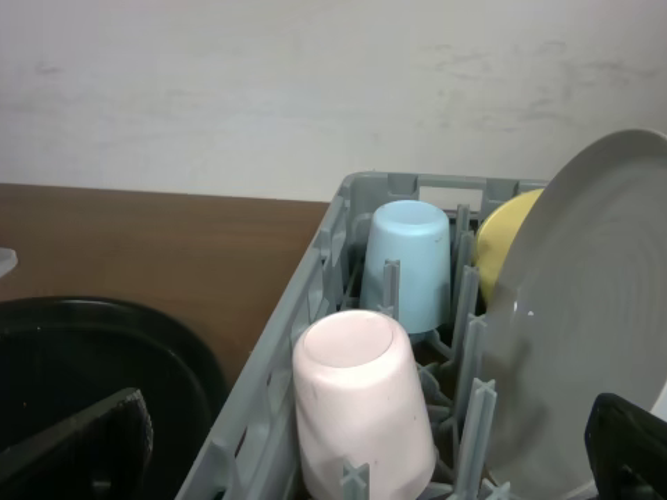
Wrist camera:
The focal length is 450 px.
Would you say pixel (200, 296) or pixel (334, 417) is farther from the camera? pixel (200, 296)
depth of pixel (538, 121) 53.0 centimeters
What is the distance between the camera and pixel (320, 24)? 53.7 centimeters
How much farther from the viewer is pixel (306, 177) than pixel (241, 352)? 26.0 centimeters
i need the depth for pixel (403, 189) 44.2 centimeters
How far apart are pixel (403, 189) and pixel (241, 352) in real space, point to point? 21.4 centimeters
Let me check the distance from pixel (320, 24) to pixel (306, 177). 19.5 centimeters
